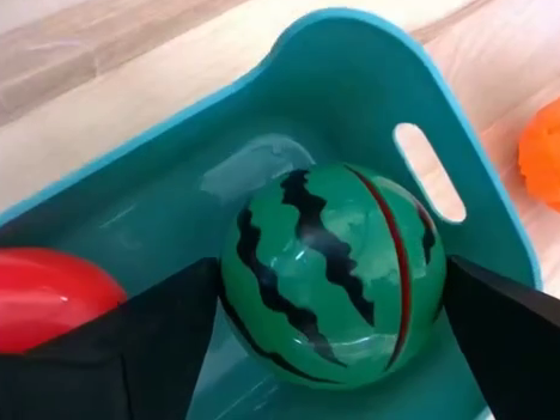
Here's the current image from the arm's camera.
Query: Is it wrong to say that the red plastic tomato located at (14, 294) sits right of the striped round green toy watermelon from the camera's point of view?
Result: yes
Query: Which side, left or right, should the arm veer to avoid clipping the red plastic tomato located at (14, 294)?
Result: right
